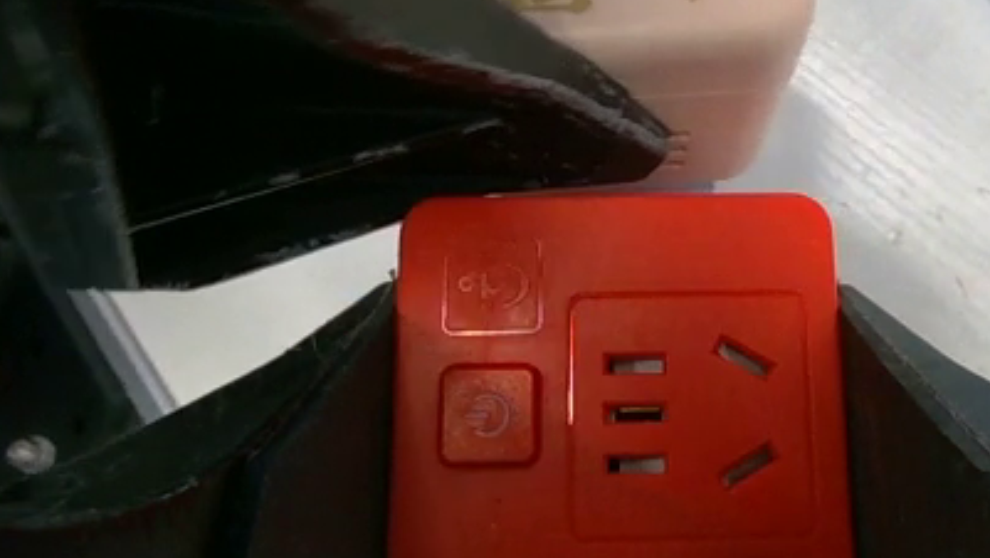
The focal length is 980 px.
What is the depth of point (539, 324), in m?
0.129
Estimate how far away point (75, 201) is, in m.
0.093
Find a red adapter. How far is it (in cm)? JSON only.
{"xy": [618, 462], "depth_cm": 12.3}
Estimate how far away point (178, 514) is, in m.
0.071
